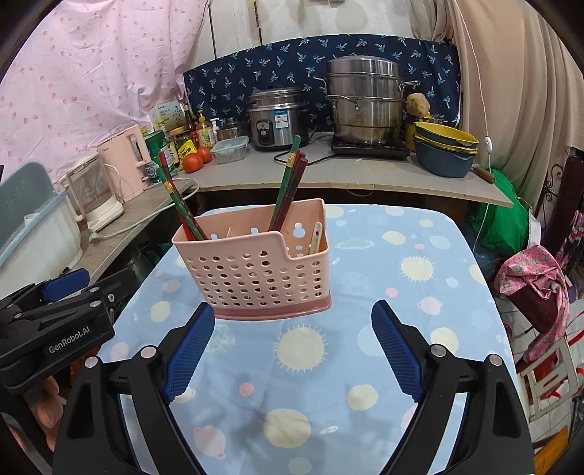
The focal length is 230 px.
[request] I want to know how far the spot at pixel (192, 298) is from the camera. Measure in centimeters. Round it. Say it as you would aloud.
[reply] Thirty-six centimetres.
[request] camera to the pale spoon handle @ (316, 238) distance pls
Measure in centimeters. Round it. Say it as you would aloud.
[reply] Thirty centimetres.
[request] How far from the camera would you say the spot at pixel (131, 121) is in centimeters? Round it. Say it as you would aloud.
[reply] Seventy-one centimetres.
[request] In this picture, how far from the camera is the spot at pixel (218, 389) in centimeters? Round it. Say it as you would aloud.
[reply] Twenty-three centimetres.
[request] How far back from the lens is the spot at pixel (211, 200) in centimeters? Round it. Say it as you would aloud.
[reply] Eighty-one centimetres.
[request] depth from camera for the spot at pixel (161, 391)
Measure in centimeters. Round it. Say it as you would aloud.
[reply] Six centimetres.
